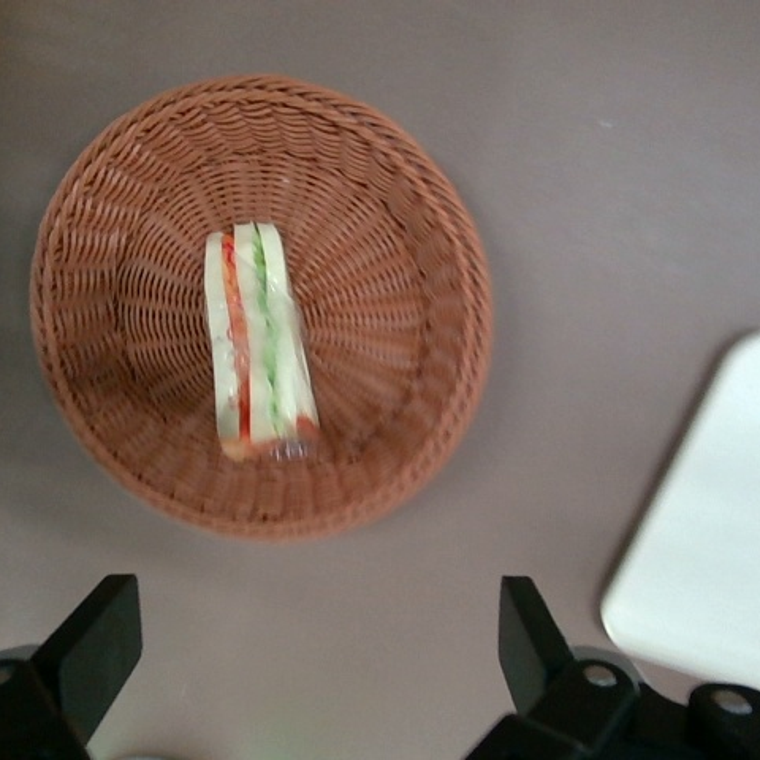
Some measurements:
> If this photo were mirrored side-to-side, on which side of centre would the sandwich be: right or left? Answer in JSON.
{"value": "right"}
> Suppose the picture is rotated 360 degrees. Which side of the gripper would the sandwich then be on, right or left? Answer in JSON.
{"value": "left"}
